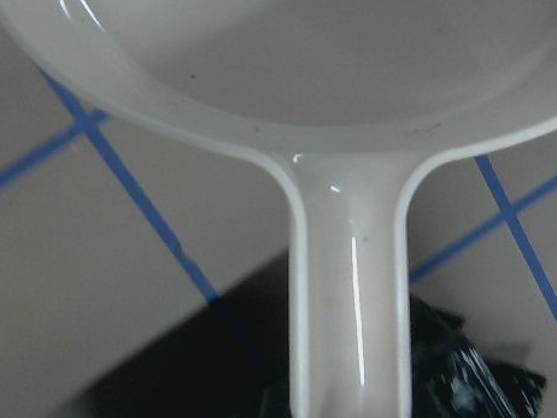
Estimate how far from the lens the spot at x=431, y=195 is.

437 millimetres

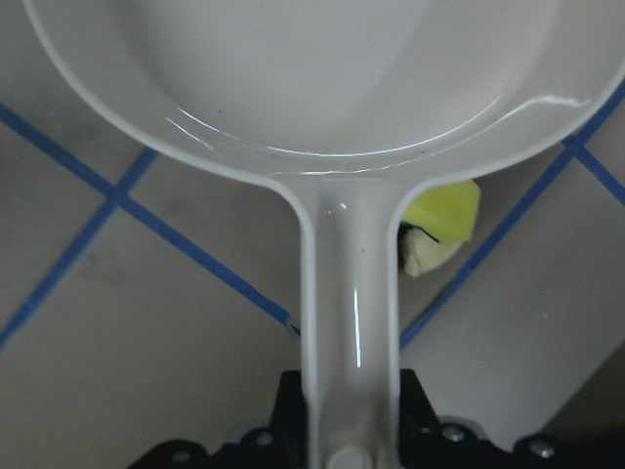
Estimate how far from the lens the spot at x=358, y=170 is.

202 millimetres

